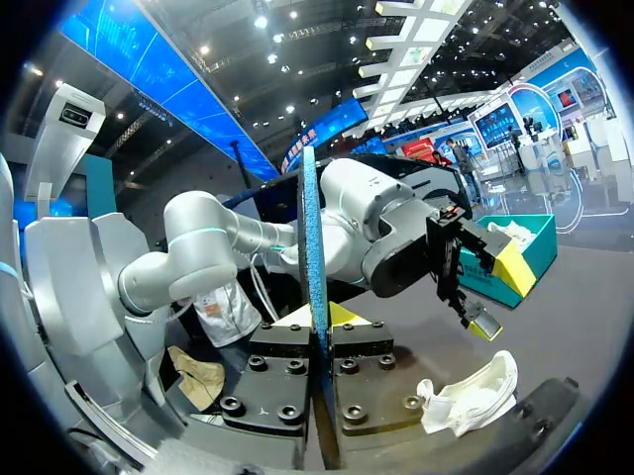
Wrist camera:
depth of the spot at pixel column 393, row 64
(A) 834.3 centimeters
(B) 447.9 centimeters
B
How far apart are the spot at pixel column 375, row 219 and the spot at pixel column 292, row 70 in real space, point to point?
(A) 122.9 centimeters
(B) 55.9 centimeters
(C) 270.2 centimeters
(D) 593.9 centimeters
D
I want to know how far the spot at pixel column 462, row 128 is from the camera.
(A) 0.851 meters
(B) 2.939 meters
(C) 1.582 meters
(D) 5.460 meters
D
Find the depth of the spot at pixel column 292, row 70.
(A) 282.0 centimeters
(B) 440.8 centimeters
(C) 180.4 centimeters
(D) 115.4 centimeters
B
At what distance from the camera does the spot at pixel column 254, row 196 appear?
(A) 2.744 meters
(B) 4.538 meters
A
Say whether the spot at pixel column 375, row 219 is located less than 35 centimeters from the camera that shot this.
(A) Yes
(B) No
A
